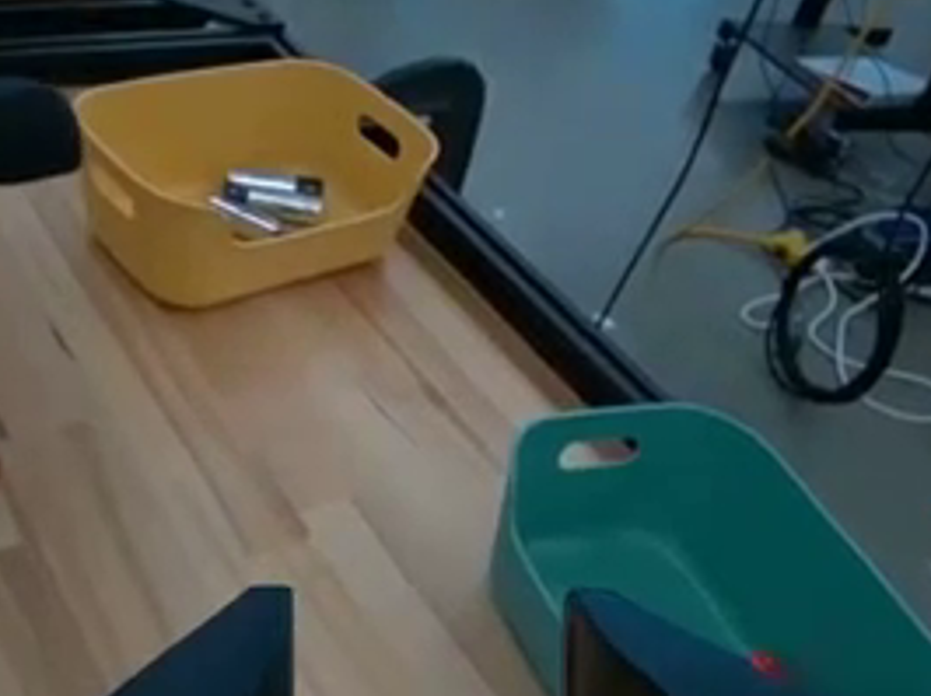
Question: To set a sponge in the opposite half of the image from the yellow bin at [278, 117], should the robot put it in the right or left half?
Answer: right

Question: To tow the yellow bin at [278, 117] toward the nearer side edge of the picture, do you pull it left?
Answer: yes

